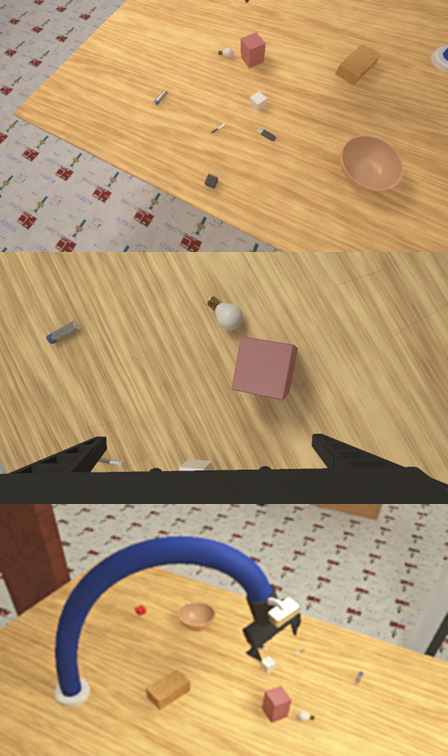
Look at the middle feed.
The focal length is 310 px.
### How far off is the battery at (x=63, y=331) from whoever took this picture? Measure in mm. No need to be exact.
424mm

### How much farther from the viewer is the bolt at (x=111, y=461) than the bulb at (x=227, y=313)? Measure in mm. No need to be exact.
79mm

### Along the viewing direction, how far away is the spot at (x=98, y=265)? Measure in mm. No need to be exact.
419mm

